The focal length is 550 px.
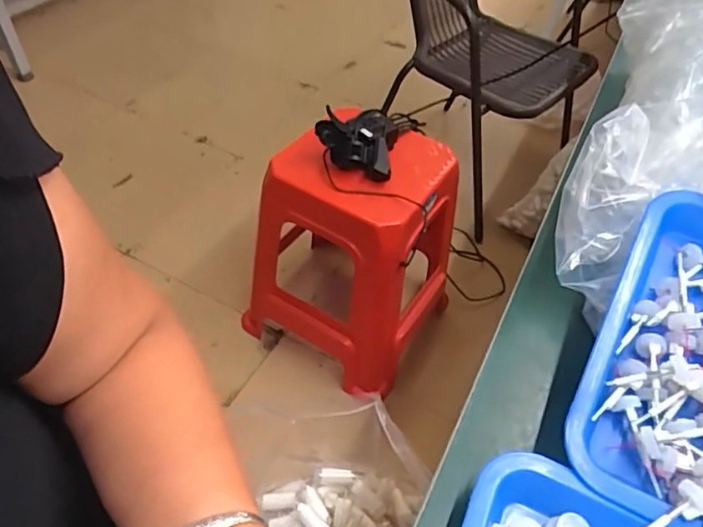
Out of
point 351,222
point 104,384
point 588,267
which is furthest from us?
point 351,222

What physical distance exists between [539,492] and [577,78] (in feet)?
4.892

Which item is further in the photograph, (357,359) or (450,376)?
(450,376)

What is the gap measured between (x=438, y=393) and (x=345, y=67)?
5.394 feet

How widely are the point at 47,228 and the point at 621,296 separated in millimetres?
385

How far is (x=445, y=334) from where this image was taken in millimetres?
1361

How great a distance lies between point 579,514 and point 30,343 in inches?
13.31

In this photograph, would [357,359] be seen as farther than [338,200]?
Yes

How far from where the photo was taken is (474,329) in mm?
1371

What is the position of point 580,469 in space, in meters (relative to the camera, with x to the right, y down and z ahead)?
(0.150, 0.135, 0.360)

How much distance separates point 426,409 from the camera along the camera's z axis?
4.012 ft

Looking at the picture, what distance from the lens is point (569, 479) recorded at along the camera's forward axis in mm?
357

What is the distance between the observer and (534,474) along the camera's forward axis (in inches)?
14.26

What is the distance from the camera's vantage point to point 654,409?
1.249 ft

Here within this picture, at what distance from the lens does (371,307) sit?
3.536 feet

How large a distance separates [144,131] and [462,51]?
1146 mm

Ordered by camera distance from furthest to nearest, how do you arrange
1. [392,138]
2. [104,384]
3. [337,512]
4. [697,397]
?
[392,138]
[337,512]
[697,397]
[104,384]

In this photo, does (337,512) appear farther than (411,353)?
No

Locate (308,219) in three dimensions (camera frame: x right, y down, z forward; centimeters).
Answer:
(-8.1, -8.2, 102.5)

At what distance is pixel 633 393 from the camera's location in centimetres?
38.9

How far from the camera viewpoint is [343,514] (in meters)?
0.663

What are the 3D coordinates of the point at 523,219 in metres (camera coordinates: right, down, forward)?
(0.506, -0.129, 1.617)

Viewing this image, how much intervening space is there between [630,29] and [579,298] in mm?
507
